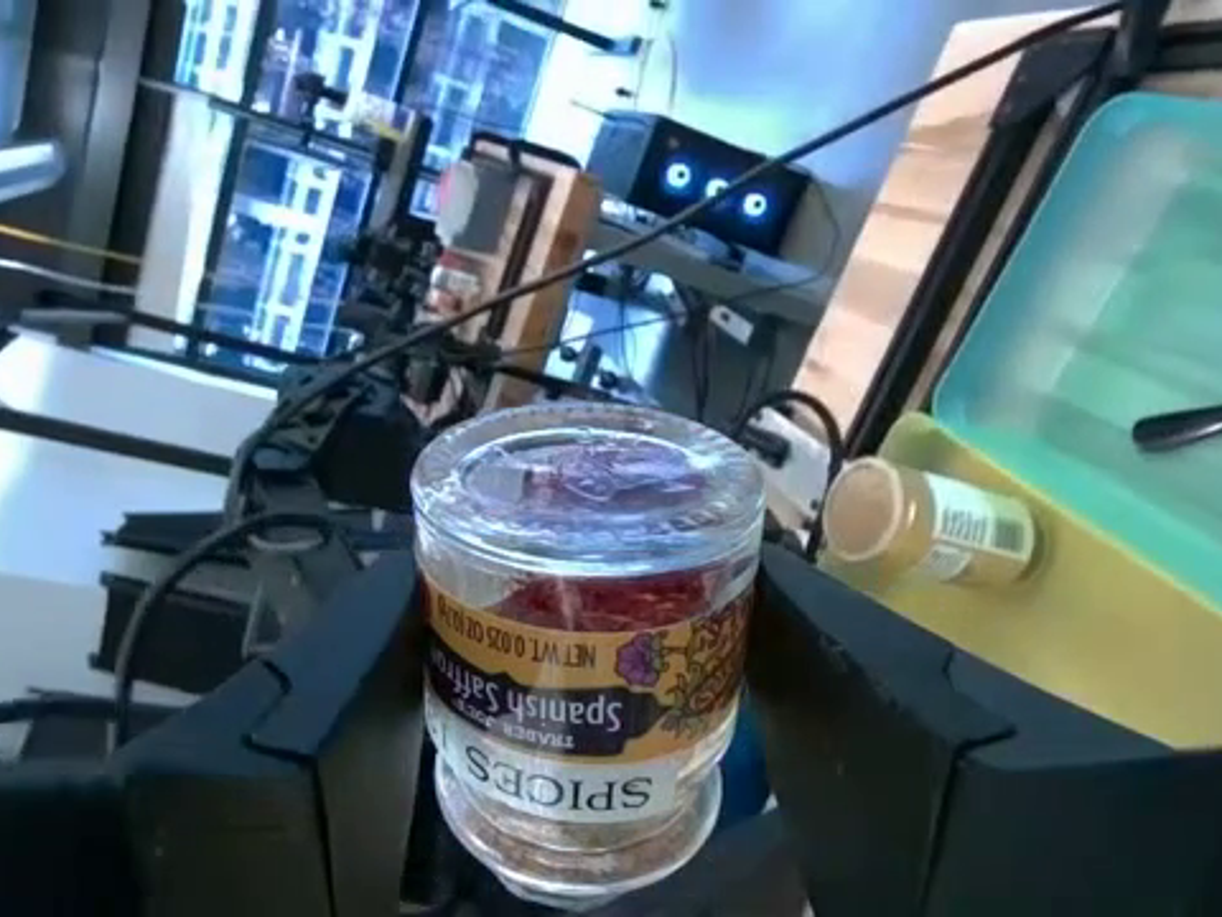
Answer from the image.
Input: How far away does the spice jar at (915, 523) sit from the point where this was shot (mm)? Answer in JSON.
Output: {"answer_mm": 426}
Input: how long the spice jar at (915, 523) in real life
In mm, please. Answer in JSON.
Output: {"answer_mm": 114}
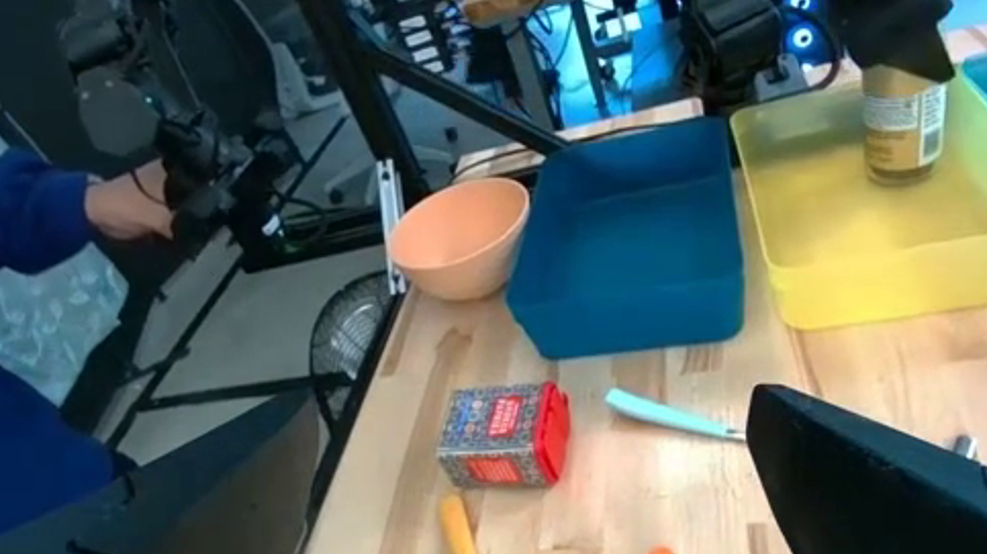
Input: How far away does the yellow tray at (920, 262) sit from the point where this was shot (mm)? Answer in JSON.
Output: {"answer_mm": 425}
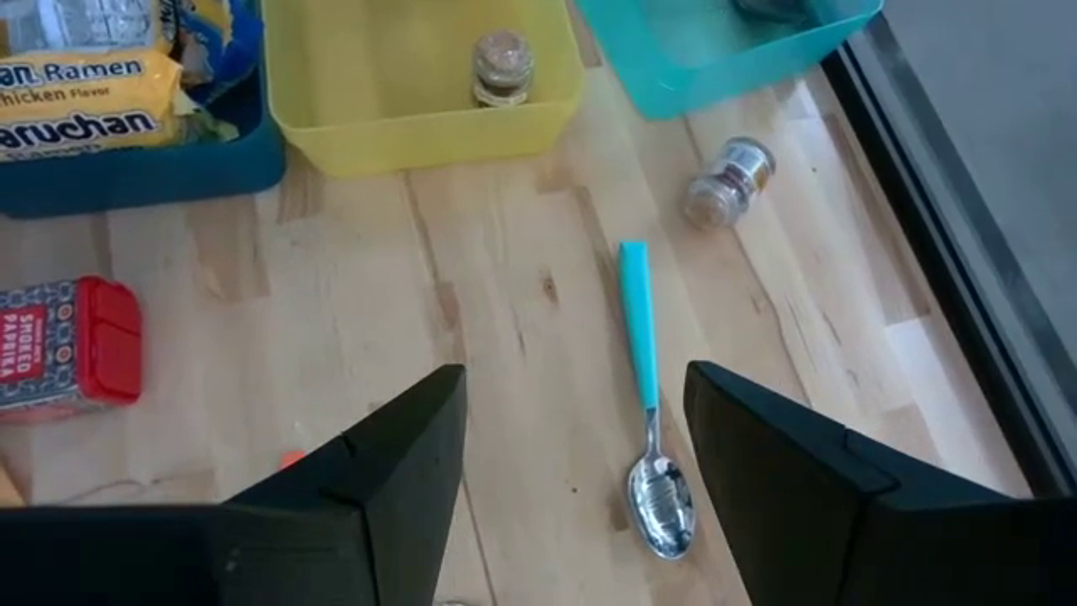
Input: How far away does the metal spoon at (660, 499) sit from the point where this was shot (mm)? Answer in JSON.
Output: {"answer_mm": 312}
